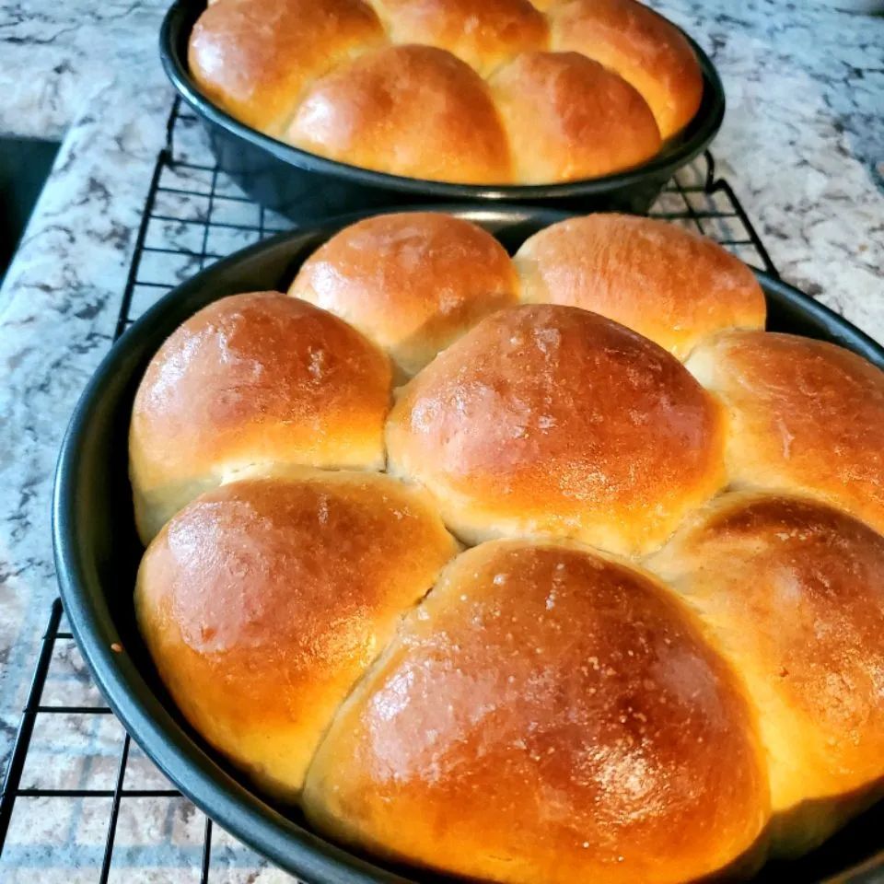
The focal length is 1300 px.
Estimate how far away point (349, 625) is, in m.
0.30
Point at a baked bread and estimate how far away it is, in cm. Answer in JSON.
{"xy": [558, 432], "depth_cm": 32.1}
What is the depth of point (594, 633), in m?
0.29
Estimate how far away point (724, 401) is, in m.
0.35
